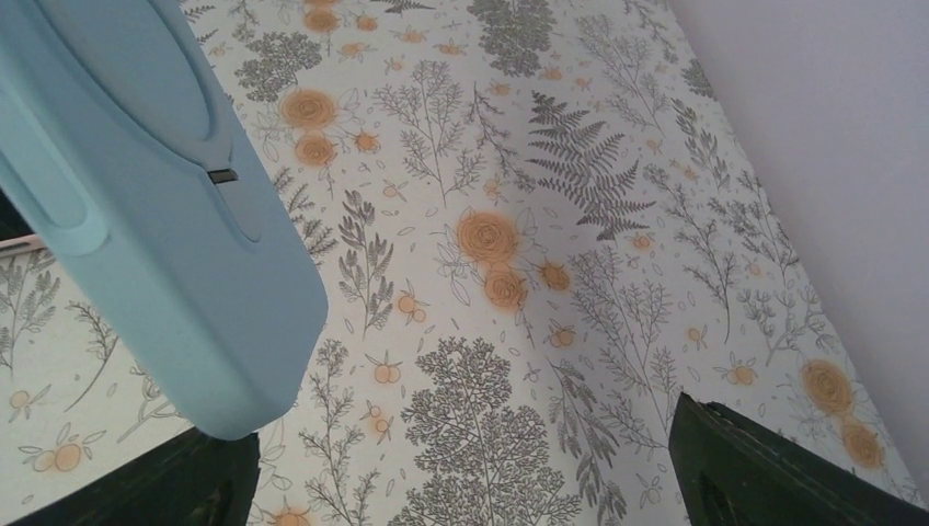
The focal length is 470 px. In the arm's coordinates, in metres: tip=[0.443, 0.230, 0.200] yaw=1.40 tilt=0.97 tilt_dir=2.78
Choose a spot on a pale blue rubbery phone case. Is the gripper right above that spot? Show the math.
Pale blue rubbery phone case: at (165, 230)
Going straight down, the gripper lands at: (392, 489)
Gap right in the picture: about -0.058 m
Gap up in the picture: about 0.025 m
Picture right, in the arm's axes = (cos(yaw), sin(yaw)) = (cos(1.40), sin(1.40)) = (0.170, 0.985)
Picture up, in the arm's axes = (-sin(yaw), cos(yaw)) = (-0.985, 0.170)
Move = gap right * picture right + gap up * picture up = -0.058 * (0.170, 0.985) + 0.025 * (-0.985, 0.170) = (-0.034, -0.053) m
Goal = tip + move = (0.443, 0.230) + (-0.034, -0.053) = (0.409, 0.177) m
Length of the move = sqrt((-0.034)^2 + (-0.053)^2) = 0.063 m
Lined up (within 0.02 m)? 0.063 >= 0.02, so no
